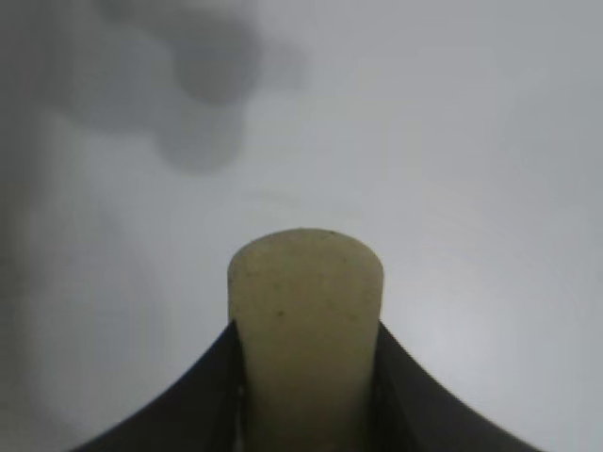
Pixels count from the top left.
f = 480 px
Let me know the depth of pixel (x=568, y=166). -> Roughly 11.5 inches from the viewpoint.
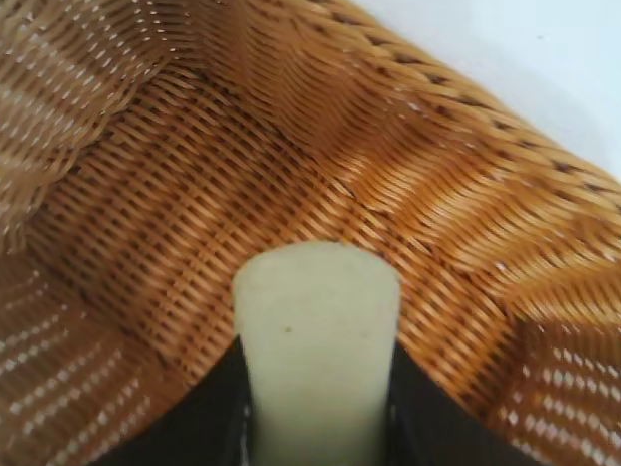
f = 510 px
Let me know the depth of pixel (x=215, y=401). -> Roughly 3.3 inches from the viewpoint.
